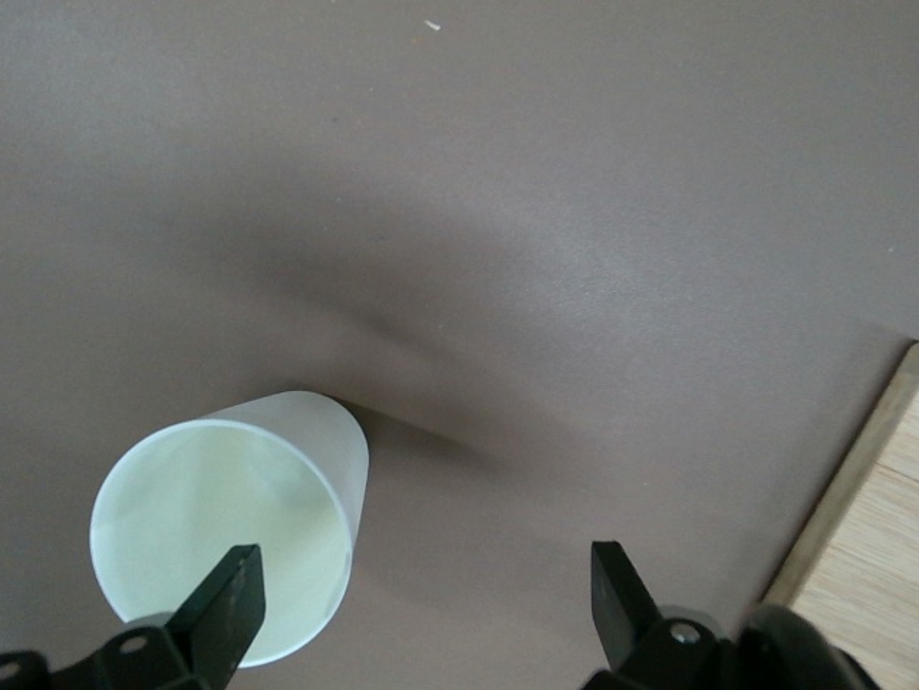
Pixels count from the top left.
**Question:** If you kept only the pixel columns with index above width / 2, would the cup at pixel (266,473) still be visible?
**Answer:** No.

**Question:** If the robot was trying to centre the cup at pixel (266,473), did its aim overshoot to the right?
**Answer:** Yes.

